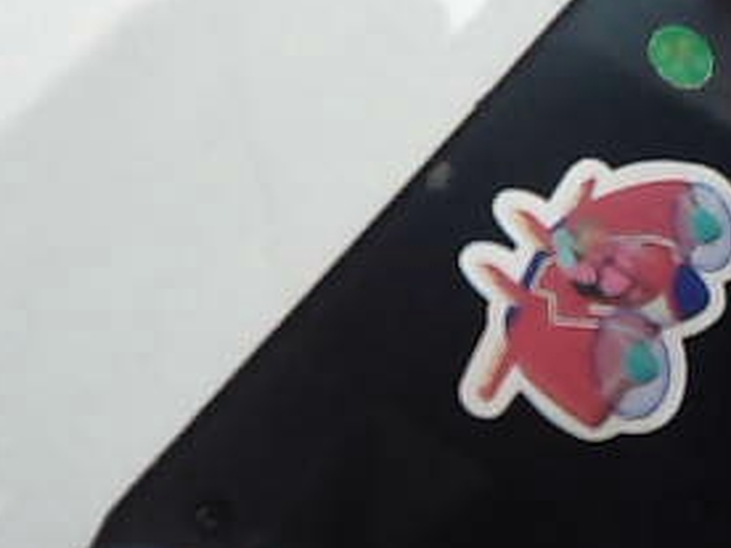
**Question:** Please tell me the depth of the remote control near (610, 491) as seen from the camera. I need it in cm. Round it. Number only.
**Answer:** 14

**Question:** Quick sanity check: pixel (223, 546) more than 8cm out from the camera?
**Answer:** Yes.

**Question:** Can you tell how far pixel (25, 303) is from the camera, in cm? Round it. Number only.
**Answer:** 16

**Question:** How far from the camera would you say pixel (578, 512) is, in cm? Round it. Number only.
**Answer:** 14

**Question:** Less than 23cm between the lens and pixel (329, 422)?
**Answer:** Yes.

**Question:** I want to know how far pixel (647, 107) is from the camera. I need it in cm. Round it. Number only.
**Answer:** 16

